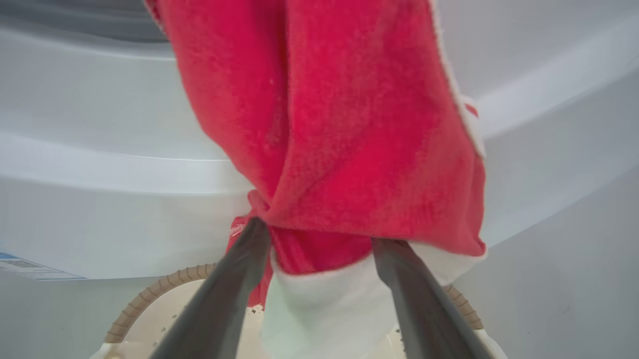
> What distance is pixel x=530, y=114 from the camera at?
Maybe 12cm.
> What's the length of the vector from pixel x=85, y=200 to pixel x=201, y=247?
Roughly 9cm.
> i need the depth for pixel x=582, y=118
Its depth is about 12cm.
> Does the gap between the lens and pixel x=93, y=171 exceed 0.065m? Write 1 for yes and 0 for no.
1
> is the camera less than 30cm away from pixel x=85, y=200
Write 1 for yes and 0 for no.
1
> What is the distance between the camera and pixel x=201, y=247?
It's 22cm away.
